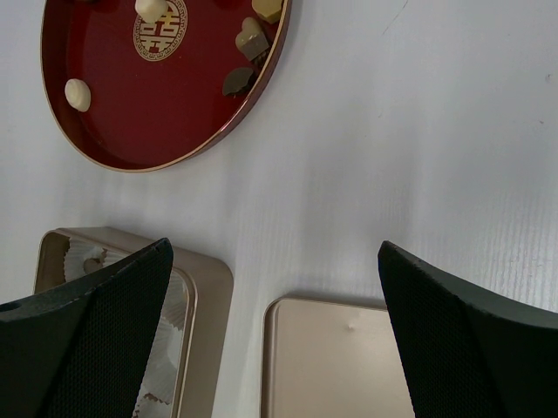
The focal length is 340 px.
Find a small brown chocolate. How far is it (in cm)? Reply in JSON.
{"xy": [241, 78], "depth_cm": 28.9}
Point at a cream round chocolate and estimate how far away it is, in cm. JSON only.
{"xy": [78, 93], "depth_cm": 37.1}
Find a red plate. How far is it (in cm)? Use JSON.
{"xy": [159, 109], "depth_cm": 33.8}
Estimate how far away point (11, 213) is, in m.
0.437
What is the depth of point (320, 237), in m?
0.274
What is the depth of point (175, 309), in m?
0.304
